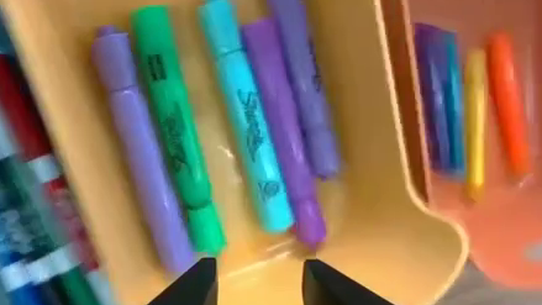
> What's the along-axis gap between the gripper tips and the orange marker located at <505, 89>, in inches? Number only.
6.6
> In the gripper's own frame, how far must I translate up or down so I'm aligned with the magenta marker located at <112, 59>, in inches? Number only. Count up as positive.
2.3
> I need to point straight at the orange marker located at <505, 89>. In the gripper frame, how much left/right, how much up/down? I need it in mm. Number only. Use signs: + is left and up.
[-165, 42]
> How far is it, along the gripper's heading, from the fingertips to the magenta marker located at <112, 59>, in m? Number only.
0.095
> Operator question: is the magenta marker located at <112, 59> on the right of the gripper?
No.
